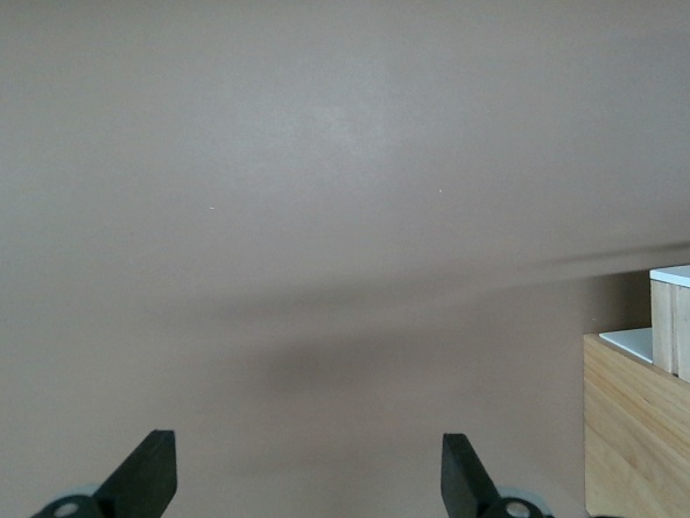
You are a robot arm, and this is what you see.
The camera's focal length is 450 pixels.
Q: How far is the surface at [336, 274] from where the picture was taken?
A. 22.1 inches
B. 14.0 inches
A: A. 22.1 inches
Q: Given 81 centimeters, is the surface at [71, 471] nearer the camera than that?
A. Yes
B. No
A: A. Yes
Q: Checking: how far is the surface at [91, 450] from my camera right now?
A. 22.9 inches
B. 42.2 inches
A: A. 22.9 inches
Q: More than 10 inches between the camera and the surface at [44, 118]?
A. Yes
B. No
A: A. Yes
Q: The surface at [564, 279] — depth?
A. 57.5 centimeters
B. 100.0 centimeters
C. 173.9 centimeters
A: A. 57.5 centimeters
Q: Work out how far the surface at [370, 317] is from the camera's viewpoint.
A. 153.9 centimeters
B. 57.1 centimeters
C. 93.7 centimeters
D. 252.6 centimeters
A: B. 57.1 centimeters
